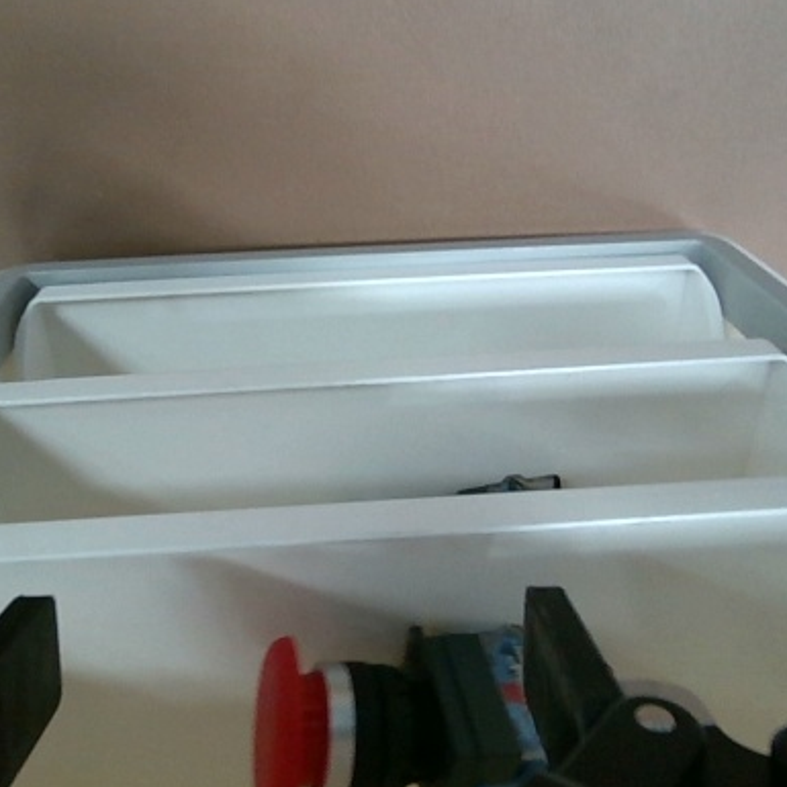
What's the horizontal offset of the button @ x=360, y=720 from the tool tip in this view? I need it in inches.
Right 0.5 inches
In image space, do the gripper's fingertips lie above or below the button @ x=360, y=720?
Above
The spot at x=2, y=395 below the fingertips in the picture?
No
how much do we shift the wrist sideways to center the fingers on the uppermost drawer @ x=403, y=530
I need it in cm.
Right 2.3 centimetres
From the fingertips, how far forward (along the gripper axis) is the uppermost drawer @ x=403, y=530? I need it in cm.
1.1 centimetres
